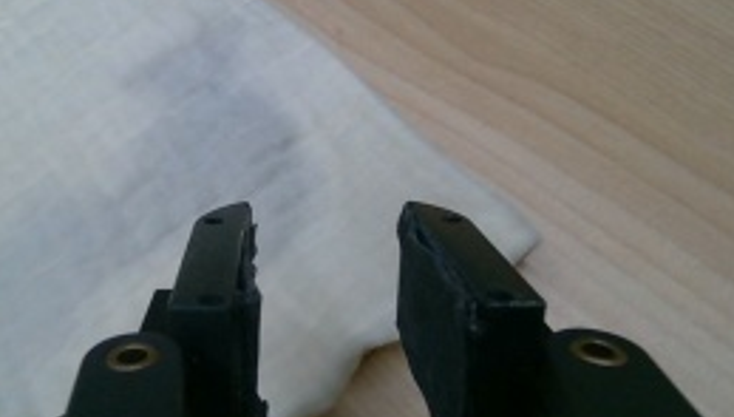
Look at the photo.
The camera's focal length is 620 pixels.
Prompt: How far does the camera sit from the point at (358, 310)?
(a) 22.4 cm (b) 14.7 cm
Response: (b) 14.7 cm

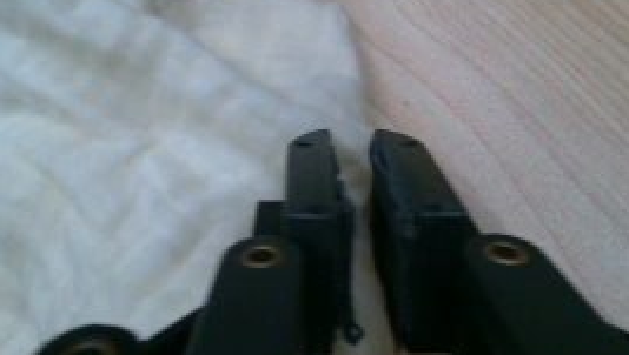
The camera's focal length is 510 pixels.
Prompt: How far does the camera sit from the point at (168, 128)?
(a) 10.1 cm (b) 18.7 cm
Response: (a) 10.1 cm

